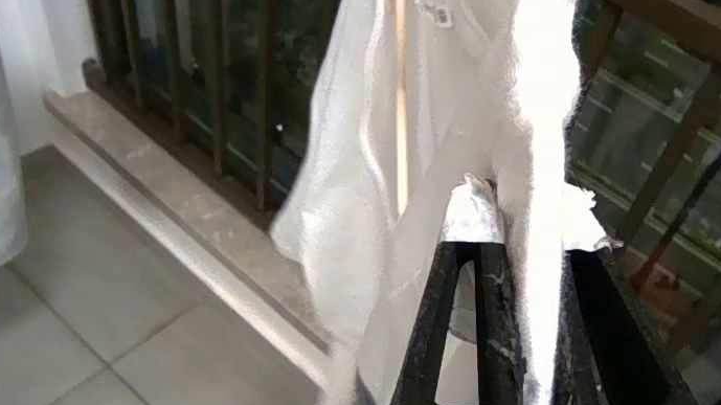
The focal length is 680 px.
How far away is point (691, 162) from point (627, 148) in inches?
2.99

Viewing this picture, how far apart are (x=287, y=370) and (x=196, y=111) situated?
0.576 metres

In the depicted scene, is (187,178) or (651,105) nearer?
(651,105)

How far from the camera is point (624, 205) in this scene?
79.4cm

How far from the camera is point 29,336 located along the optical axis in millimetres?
1488

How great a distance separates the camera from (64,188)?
1791 millimetres

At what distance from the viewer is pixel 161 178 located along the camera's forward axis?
1.481 meters

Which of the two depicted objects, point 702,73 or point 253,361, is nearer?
point 702,73

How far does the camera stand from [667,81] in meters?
0.676

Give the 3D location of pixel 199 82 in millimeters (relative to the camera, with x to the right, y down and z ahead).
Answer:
(-309, -234, 1383)

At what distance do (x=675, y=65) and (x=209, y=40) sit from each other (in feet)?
2.765

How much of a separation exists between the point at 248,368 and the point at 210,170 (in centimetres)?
42.8

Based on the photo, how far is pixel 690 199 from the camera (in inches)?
28.40

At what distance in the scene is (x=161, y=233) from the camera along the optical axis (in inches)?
61.88

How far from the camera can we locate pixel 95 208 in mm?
1757

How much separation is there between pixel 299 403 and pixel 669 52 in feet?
3.459

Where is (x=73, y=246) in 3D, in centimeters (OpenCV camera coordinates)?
(-65.8, 10.4, 166.6)

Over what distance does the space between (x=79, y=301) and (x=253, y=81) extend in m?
0.686

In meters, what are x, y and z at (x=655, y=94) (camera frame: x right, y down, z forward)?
(0.317, -0.117, 0.693)

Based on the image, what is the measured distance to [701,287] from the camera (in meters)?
0.767
